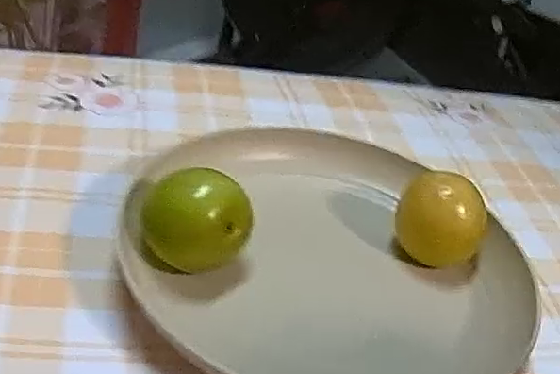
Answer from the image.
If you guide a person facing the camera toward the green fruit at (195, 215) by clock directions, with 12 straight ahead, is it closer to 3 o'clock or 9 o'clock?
3 o'clock
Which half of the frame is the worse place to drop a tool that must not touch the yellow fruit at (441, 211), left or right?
Right
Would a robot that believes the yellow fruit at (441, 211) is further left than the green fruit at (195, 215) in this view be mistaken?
Yes
